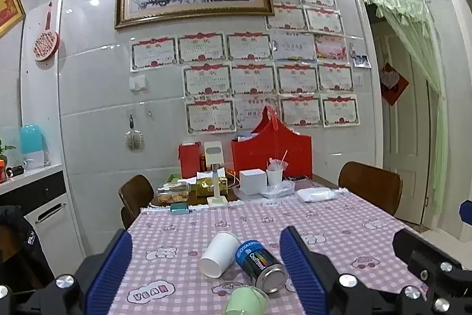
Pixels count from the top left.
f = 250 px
(1) Suppose the gripper picks items starting from the bottom of the frame and working up. Which of the small green cup near column 245, row 306 or the white paper cup near column 218, row 253 does it pick first?
Solution: the small green cup
(2) Tearing strips off a print of this image starting at its bottom, which of the small green cup near column 245, row 306 or the white paper cup near column 218, row 253 is torn away first?
Solution: the small green cup
